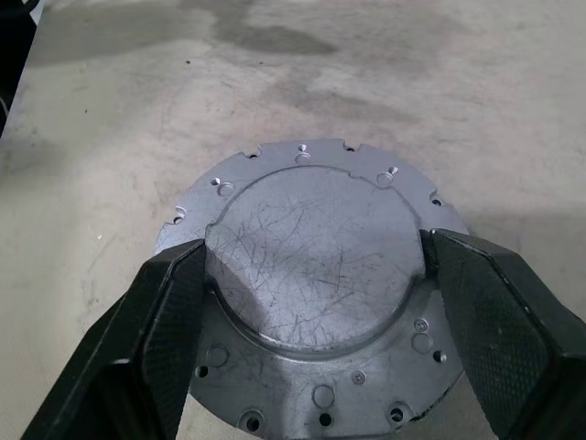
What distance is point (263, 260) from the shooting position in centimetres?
9.8

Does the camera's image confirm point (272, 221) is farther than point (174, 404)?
Yes

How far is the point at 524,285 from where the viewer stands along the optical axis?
0.066 metres

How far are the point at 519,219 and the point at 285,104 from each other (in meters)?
0.125

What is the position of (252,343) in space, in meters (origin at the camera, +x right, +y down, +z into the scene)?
(-0.009, 0.031, 0.090)

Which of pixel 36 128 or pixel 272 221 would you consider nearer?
pixel 272 221

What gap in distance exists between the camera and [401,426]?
81 millimetres

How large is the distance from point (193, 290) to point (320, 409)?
0.132 feet

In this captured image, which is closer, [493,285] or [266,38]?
[493,285]

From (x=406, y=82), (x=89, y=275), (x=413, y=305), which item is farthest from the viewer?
(x=406, y=82)

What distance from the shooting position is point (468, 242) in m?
0.086

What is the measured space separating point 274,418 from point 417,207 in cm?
7.0

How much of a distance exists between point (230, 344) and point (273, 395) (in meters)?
0.016

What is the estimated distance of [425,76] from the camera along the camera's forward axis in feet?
0.652

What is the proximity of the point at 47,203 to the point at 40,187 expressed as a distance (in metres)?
0.012

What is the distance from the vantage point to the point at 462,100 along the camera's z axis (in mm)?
186

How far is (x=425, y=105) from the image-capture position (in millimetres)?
187

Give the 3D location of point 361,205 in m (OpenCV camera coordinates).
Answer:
(0.021, -0.004, 0.105)

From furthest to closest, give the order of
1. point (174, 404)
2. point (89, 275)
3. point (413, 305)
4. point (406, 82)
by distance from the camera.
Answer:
point (406, 82) > point (89, 275) > point (413, 305) > point (174, 404)

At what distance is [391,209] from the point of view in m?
0.104

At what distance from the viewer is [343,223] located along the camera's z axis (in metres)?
0.102

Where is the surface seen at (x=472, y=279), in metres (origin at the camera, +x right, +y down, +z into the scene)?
(0.041, 0.013, 0.079)

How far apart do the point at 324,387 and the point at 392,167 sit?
7.0 centimetres
